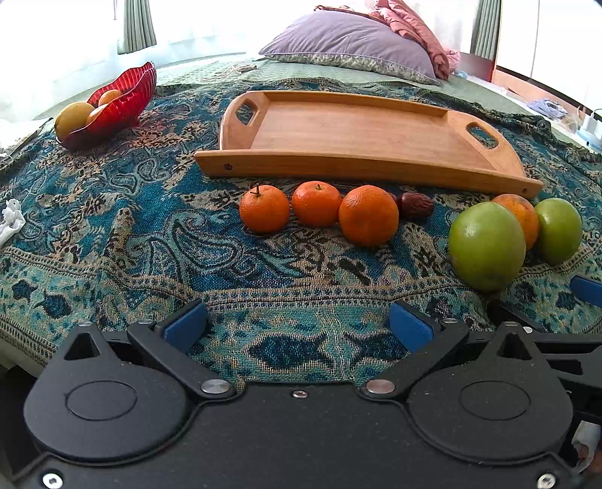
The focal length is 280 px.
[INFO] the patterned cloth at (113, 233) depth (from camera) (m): 0.17
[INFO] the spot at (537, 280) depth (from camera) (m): 0.16
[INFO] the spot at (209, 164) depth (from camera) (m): 0.24
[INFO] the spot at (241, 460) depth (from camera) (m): 0.04
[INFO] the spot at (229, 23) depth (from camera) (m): 1.32
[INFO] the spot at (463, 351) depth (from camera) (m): 0.08
